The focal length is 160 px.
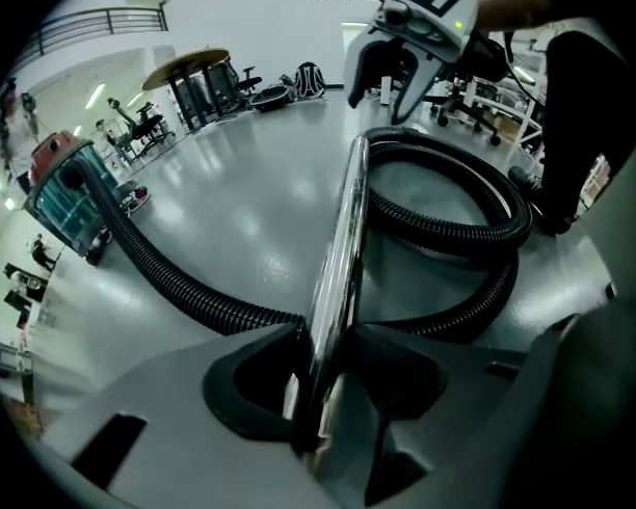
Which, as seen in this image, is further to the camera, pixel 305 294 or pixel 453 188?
pixel 453 188

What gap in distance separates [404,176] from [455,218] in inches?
5.57

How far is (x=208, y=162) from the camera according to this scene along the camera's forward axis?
45.3cm

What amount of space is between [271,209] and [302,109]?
1.066 m

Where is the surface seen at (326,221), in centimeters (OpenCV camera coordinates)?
(1.4, -5.1, 23.8)

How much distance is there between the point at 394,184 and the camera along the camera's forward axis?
0.275 m

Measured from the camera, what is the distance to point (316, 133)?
48.5cm

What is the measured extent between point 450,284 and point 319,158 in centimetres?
38.3

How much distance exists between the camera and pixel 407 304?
0.160 meters

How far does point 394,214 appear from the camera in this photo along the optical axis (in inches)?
7.68

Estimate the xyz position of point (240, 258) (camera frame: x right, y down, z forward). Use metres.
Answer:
(-0.112, 0.006, 0.216)

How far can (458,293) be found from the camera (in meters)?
0.155

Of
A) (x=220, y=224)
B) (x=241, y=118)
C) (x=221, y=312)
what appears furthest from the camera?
(x=241, y=118)

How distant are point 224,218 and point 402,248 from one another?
0.997 ft

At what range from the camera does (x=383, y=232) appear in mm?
216

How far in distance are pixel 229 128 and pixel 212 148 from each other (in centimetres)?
41.1

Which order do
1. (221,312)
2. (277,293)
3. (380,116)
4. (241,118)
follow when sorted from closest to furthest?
(221,312), (277,293), (380,116), (241,118)

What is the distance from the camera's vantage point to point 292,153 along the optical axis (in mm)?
395

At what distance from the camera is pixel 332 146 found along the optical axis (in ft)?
1.309

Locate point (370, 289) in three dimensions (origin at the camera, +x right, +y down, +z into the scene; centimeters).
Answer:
(6.1, 4.1, 17.5)

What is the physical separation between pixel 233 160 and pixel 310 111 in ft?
2.337

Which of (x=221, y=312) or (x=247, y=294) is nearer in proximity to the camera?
(x=221, y=312)

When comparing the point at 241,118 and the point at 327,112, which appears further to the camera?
the point at 241,118
